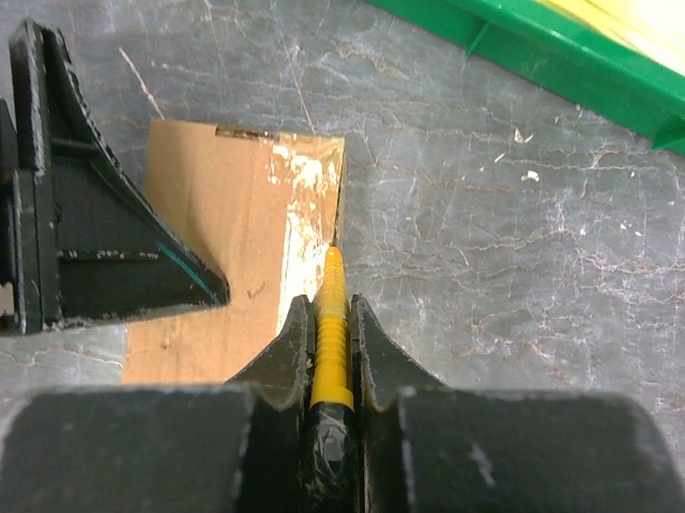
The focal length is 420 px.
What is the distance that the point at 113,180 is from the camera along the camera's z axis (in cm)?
15.4

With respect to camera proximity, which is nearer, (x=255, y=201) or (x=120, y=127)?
(x=255, y=201)

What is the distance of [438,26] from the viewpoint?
238 mm

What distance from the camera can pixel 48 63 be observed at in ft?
0.454

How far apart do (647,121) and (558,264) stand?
0.307 ft

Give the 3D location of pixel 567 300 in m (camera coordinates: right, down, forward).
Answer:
(0.138, 0.027, 0.252)

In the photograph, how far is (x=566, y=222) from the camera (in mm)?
252

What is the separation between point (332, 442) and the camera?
0.255 ft

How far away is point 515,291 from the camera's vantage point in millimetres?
250

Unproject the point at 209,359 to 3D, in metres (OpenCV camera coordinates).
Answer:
(-0.061, 0.048, 0.193)

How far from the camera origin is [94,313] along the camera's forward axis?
14.2 centimetres

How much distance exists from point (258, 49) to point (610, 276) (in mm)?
252

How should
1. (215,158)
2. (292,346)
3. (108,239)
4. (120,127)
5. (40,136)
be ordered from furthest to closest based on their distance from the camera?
(120,127)
(215,158)
(108,239)
(40,136)
(292,346)

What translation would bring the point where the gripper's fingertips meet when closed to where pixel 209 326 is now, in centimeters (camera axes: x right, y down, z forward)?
(-5.9, 1.4, 4.5)

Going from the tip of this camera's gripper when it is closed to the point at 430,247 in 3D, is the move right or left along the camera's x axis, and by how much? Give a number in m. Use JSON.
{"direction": "right", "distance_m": 0.056}

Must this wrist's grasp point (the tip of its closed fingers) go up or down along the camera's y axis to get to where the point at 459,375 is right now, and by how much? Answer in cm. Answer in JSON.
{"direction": "down", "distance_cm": 5.2}

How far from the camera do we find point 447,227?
24.9cm

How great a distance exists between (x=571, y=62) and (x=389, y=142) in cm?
10.2

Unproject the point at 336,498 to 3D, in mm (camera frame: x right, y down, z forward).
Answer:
(-1, 44, 75)

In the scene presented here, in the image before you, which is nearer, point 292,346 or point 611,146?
point 292,346

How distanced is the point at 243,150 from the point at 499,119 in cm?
15.6

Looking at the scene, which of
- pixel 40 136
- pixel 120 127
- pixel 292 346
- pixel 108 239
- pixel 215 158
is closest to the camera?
pixel 292 346

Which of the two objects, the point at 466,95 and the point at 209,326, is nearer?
the point at 209,326

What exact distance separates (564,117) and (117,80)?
0.268 meters

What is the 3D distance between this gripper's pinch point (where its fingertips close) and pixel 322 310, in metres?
0.019

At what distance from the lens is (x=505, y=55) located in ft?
0.771

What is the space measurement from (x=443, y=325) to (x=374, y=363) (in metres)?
0.169
